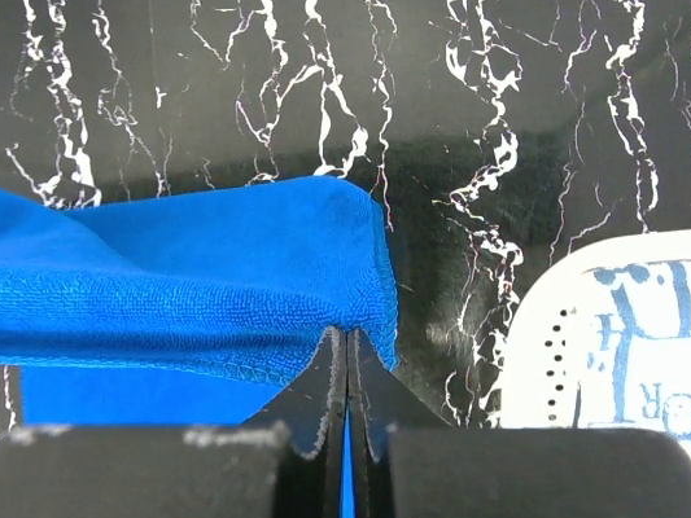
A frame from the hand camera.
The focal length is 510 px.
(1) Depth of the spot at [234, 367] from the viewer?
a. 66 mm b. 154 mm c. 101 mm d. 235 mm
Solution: b
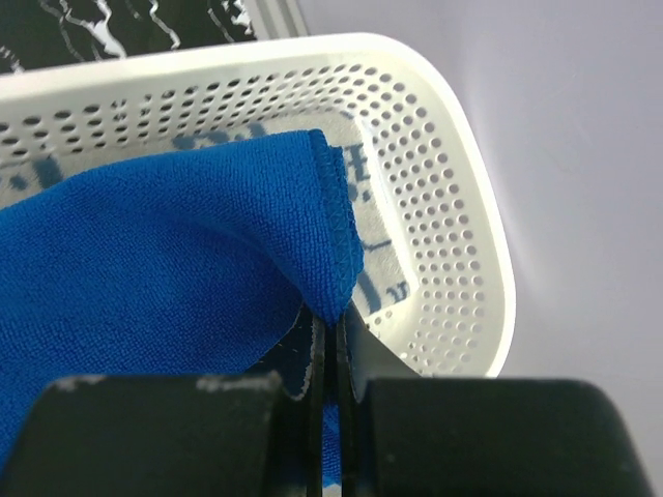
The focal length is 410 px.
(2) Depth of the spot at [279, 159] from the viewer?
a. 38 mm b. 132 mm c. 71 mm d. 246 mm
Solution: b
